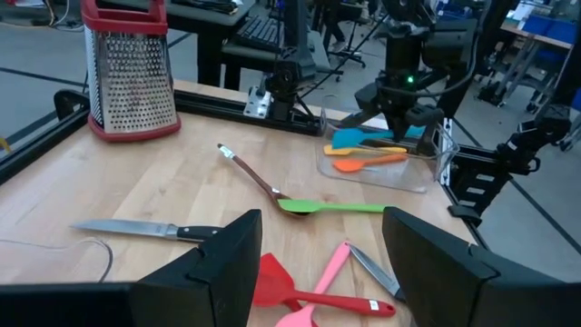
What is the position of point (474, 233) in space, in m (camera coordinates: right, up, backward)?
(0.314, -0.116, -0.505)

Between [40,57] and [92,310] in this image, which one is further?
[40,57]

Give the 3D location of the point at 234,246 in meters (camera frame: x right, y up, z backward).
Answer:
(-0.015, -0.020, -0.075)

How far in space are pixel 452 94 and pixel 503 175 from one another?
0.271 meters

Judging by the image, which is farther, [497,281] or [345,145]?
[345,145]

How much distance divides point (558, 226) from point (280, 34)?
2560mm

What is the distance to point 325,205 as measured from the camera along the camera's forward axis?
0.472m

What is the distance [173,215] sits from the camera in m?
0.411

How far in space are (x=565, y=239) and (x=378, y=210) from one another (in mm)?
2330

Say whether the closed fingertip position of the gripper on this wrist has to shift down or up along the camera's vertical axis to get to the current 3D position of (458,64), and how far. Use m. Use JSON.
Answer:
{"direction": "up", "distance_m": 0.176}

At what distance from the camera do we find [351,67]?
4407 millimetres

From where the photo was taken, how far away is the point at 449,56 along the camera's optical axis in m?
0.448

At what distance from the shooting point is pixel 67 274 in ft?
1.033

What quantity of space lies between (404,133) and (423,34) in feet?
0.616

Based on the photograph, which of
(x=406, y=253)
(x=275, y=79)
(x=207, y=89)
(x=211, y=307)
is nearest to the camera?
(x=211, y=307)

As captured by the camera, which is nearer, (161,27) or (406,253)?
(406,253)

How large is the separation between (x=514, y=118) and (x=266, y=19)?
13.833ft

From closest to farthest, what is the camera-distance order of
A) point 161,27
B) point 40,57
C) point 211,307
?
point 211,307 < point 161,27 < point 40,57

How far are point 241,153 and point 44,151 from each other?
1.030ft

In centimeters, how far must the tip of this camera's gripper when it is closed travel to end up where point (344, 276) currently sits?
30.5

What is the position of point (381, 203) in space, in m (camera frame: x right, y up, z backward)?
(0.158, -0.067, -0.524)

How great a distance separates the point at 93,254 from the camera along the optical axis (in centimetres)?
33.9

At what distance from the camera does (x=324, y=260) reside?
0.399 metres

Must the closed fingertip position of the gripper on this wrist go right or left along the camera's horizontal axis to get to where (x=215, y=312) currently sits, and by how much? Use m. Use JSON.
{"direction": "left", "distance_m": 0.027}

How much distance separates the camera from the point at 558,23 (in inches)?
133.26

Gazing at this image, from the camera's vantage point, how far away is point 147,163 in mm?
492

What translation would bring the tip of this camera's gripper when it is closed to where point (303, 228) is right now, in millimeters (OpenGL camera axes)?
(6, -73, -330)
